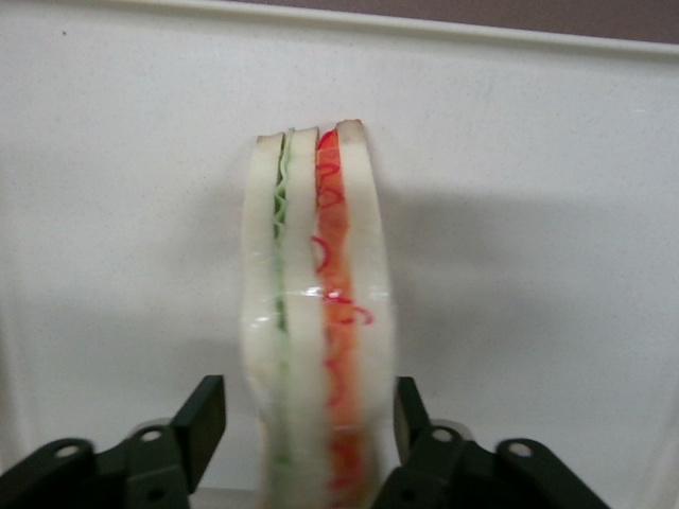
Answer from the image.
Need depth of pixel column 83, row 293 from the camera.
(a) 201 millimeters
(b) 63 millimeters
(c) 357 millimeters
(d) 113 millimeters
a
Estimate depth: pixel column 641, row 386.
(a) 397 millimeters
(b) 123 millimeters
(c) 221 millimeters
c
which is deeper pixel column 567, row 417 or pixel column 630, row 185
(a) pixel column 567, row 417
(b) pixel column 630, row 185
a
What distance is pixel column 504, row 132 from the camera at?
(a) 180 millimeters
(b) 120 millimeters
a
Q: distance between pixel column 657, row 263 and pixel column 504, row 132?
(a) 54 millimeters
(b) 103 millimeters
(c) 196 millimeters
b
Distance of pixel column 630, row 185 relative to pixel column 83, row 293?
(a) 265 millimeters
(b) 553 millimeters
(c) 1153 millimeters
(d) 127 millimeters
a
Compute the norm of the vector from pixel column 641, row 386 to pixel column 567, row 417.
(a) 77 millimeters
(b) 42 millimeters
b
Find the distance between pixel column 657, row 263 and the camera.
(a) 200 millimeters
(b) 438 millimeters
a
